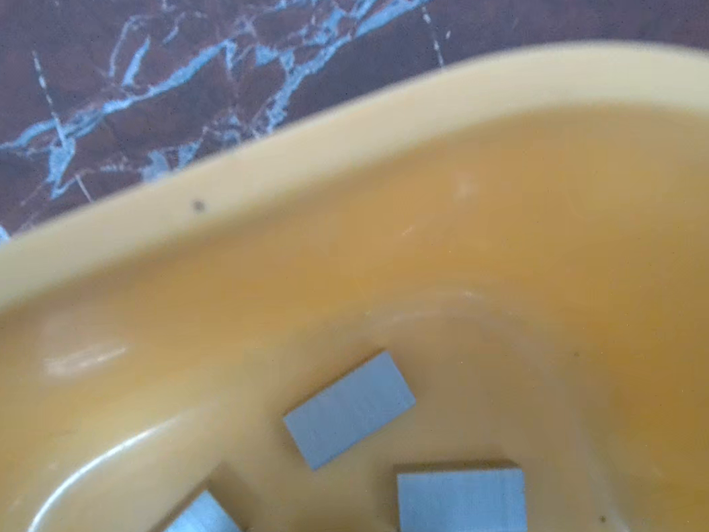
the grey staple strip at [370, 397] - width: 1.2 centimeters
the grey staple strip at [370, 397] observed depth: 9.7 centimeters
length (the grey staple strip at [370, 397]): 2.6 centimeters
